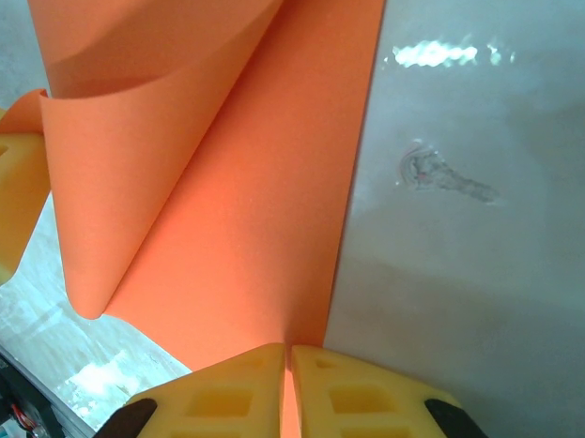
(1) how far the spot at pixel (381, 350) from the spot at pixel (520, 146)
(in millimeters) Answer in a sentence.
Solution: The spot at pixel (520, 146) lies at a distance from the spot at pixel (381, 350) of about 46 millimeters.
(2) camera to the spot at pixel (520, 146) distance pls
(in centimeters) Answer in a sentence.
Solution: The spot at pixel (520, 146) has a depth from the camera of 4.7 centimeters.
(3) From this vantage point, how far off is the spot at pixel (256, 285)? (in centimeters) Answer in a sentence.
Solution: The spot at pixel (256, 285) sits 8.6 centimeters from the camera.
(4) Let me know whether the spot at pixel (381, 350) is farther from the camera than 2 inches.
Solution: Yes.
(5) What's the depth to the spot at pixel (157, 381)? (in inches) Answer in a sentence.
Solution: From where the picture was taken, the spot at pixel (157, 381) is about 5.9 inches away.
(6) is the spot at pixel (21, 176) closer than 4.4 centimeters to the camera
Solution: No.
